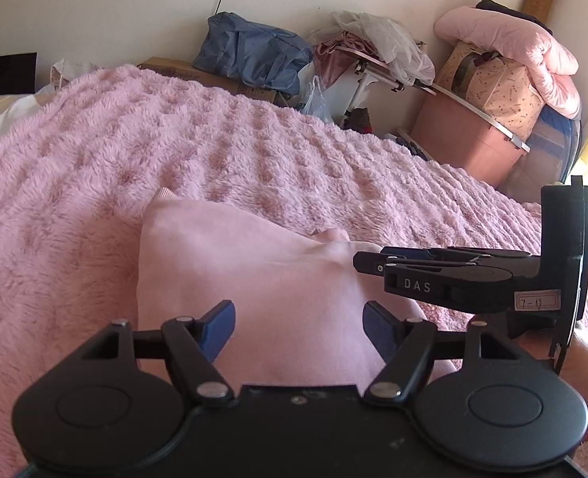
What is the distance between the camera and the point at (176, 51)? Roughly 122.3 centimeters from the viewpoint.
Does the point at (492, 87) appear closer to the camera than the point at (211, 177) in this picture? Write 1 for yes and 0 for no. 0
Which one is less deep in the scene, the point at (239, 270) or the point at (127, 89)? That would be the point at (239, 270).
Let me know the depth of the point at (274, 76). Estimated at 118.3 centimeters.
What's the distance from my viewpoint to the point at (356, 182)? Roughly 50.3 centimeters from the viewpoint.
